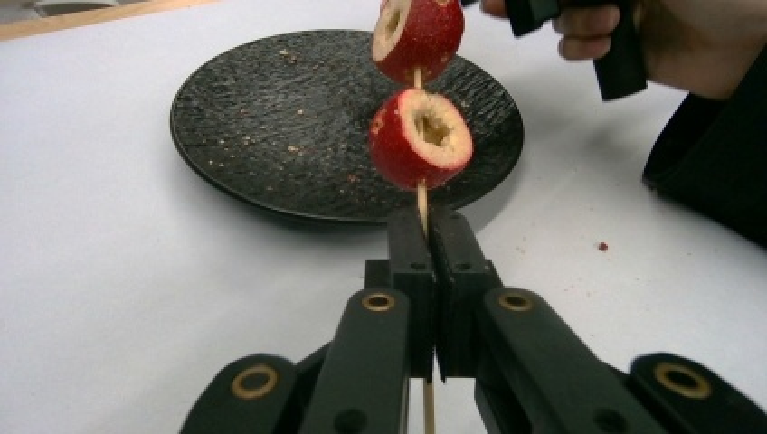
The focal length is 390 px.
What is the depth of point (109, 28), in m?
0.329
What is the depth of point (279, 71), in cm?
27.5
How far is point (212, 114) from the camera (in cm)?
22.6
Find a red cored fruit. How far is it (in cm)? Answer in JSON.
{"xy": [422, 147], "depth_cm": 10.6}
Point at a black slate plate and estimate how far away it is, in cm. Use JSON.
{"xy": [275, 105], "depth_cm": 25.1}
